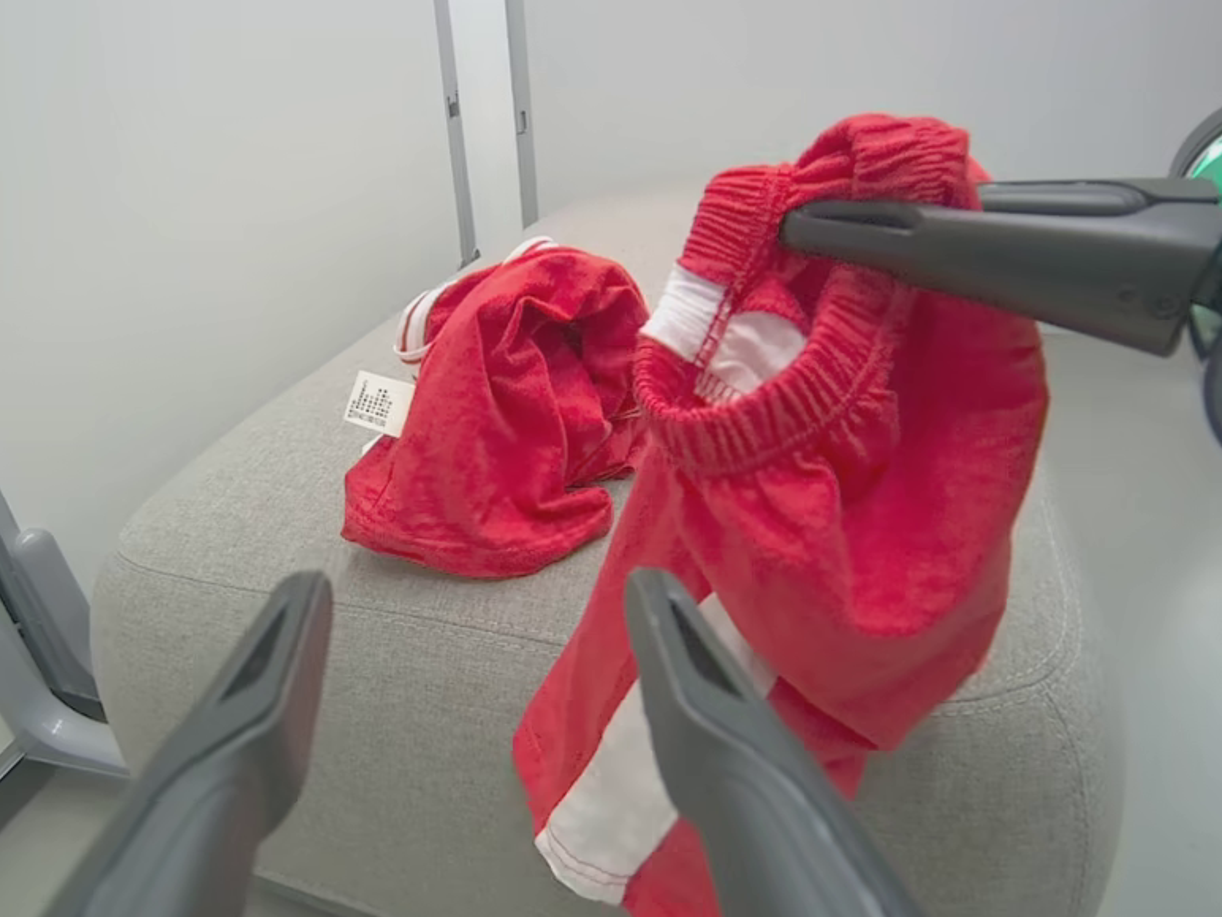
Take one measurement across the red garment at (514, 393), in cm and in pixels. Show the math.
True size ≈ 15.2 cm
Endpoints: (455, 573), (563, 248)
Apparent size = √((563 - 455)² + (573 - 248)²) = 342 px
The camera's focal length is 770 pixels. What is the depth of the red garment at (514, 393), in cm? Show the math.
Distance = focal length × true size / apparent size = 770 × 15.2 / 342 = 34.2 cm
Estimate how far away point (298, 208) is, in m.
0.993
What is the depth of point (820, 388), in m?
0.165
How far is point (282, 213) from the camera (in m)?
0.964
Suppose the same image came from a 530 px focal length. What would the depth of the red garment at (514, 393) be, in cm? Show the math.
Distance = focal length × true size / apparent size = 530 × 15.2 / 342 = 23.6 cm
